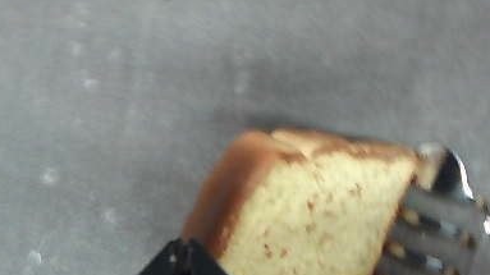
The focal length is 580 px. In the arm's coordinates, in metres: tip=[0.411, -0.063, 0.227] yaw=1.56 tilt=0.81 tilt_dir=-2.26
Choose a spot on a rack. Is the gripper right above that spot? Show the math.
Rack: at (416, 270)
Spot straight below the gripper: (447, 228)
Error right in the picture ≈ -0.016 m
Error up in the picture ≈ -0.021 m
Picture right, in the arm's axes = (cos(yaw), sin(yaw)) = (cos(1.56), sin(1.56)) = (0.011, 1.000)
Picture up, in the arm's axes = (-sin(yaw), cos(yaw)) = (-1.000, 0.011)
Move = error right * picture right + error up * picture up = -0.016 * (0.011, 1.000) + (-0.021) * (-1.000, 0.011) = (0.021, -0.016) m
New position = tip + move = (0.411, -0.063) + (0.021, -0.016) = (0.432, -0.079) m
Length of the move = sqrt(0.021^2 + (-0.016)^2) = 0.026 m
Lined up (within 0.02 m)? 0.026 >= 0.02, so no
